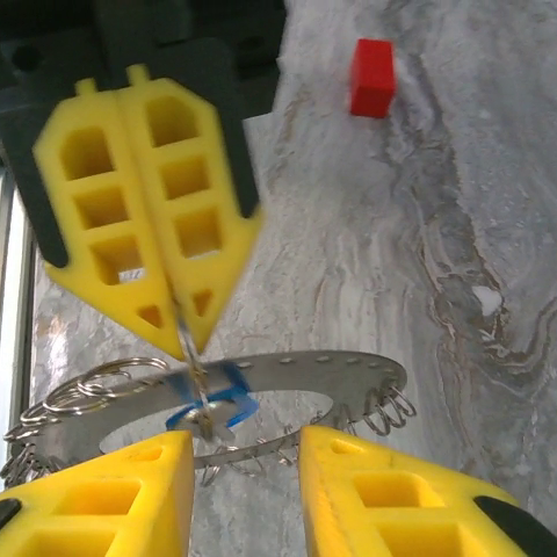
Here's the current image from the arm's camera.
[request] Quick one: gripper-relative move to the red block, all three components?
A. right by 10 cm, up by 7 cm, forward by 33 cm
B. left by 10 cm, up by 7 cm, forward by 33 cm
C. right by 10 cm, down by 7 cm, forward by 33 cm
D. left by 10 cm, down by 7 cm, forward by 33 cm
[reply] A
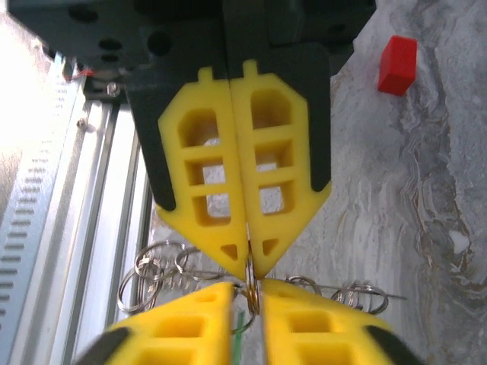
[request] Quick one: gripper-relative move to the red block, all three components?
A. left by 17 cm, down by 5 cm, forward by 28 cm
B. left by 17 cm, up by 5 cm, forward by 28 cm
C. right by 17 cm, up by 5 cm, forward by 28 cm
D. right by 17 cm, down by 5 cm, forward by 28 cm
[reply] C
